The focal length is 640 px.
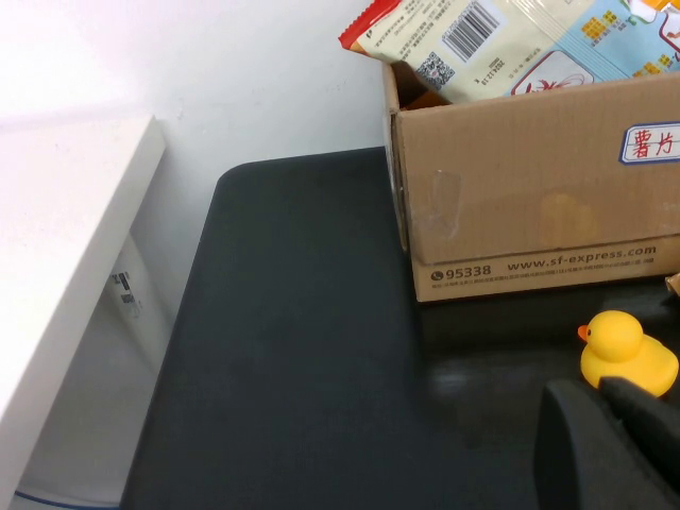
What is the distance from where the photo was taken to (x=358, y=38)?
0.38m

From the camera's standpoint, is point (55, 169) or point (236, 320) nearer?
point (236, 320)

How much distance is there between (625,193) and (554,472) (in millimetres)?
308

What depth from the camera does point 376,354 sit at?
1.310 ft

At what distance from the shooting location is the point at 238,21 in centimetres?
57.7

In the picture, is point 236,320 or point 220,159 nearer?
point 236,320

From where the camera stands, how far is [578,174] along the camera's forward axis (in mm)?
362

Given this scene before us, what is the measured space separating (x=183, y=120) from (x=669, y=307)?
46.9cm

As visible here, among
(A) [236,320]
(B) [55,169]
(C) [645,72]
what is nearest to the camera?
(C) [645,72]

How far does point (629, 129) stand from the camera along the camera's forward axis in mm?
344

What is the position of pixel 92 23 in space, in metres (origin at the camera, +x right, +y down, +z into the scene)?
(-0.222, -0.220, 0.592)

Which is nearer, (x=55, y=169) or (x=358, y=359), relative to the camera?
(x=358, y=359)

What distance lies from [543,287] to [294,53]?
0.32m

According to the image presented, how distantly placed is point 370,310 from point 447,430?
0.11 metres

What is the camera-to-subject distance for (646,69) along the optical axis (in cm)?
34.2

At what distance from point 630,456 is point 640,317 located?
34.1 cm

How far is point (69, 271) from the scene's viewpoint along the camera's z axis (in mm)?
473

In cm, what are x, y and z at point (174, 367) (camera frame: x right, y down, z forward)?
(-10.5, 6.7, 41.7)

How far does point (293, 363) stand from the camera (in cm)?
40.3

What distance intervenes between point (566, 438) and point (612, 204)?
0.32 metres

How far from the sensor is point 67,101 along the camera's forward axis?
0.65 meters

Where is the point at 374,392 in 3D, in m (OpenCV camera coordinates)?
(0.023, 0.076, 0.376)

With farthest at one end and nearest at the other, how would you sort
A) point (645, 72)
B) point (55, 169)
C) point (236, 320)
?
point (55, 169)
point (236, 320)
point (645, 72)
